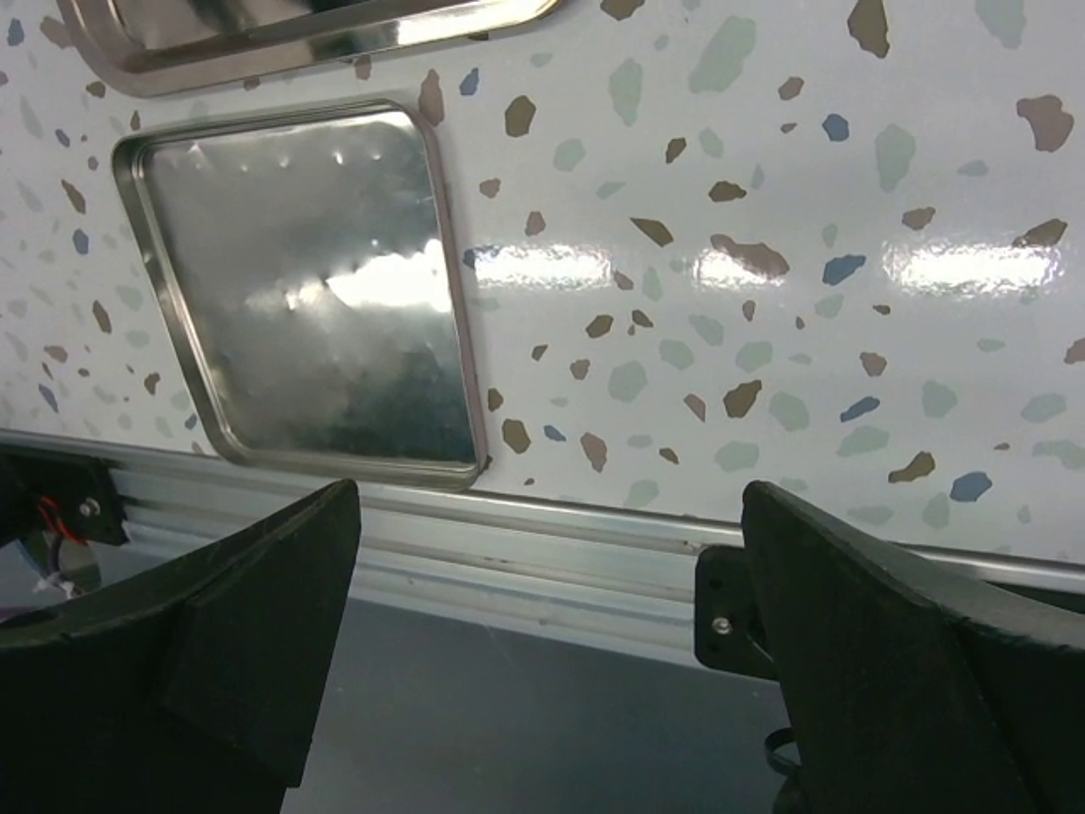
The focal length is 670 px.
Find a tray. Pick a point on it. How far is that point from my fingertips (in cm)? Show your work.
Where the fingertips would meet: pixel (549, 497), depth: about 14.9 cm
Tray: pixel (292, 229), depth: about 32.4 cm
Forward = object depth - fingertip depth = 32.4 - 14.9 = 17.5 cm
Right of the fingertips: about -12.7 cm
Down from the fingertips: about -11.0 cm
Total distance = sqrt(forward^2 + right^2 + down^2) = sqrt(17.5^2 + (-12.7)^2 + (-11.0)^2) = 24.3 cm
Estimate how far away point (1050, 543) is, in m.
0.26
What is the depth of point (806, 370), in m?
0.27
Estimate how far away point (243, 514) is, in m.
0.43
